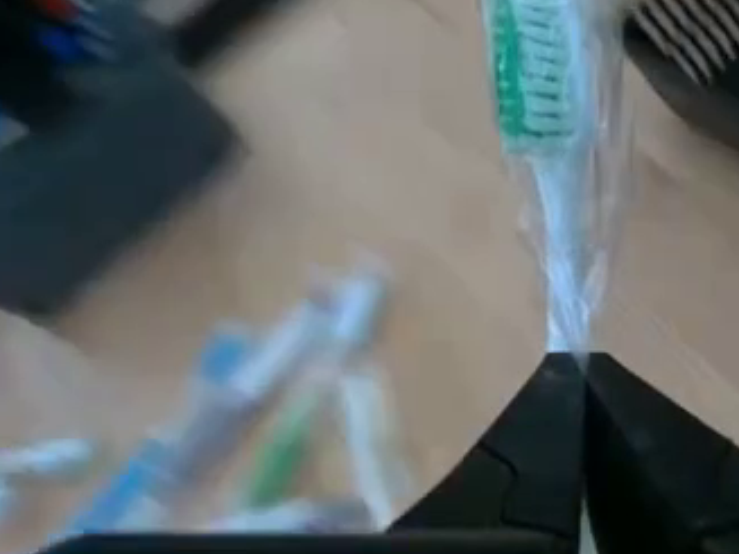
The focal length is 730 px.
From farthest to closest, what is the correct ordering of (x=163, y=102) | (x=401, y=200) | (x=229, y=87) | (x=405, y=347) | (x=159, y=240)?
(x=229, y=87)
(x=159, y=240)
(x=163, y=102)
(x=401, y=200)
(x=405, y=347)

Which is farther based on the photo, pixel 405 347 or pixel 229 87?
pixel 229 87

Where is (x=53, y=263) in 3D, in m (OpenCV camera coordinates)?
(-0.181, -0.008, 0.464)

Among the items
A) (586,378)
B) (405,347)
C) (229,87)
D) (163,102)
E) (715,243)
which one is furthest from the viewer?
(229,87)

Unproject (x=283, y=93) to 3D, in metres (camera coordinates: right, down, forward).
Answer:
(-0.054, -0.120, 0.492)

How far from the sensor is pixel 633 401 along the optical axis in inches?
3.20

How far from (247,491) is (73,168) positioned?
217mm

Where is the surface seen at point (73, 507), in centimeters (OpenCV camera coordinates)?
(-13.7, 10.9, 37.7)

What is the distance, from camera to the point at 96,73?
515 millimetres

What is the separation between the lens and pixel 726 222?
0.254 m

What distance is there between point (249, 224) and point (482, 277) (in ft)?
0.549

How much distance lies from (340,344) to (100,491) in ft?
0.445

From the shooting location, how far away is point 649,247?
268 mm

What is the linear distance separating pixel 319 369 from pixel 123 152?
0.611 ft

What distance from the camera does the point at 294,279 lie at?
1.244 ft

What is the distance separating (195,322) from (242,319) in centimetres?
3.5

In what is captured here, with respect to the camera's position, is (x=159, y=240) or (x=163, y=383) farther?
(x=159, y=240)

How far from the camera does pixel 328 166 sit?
1.373 ft

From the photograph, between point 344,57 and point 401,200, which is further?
point 344,57

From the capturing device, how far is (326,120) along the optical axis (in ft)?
1.461

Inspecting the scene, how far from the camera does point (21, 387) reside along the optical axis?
18.28 inches

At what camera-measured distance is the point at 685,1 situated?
275 mm
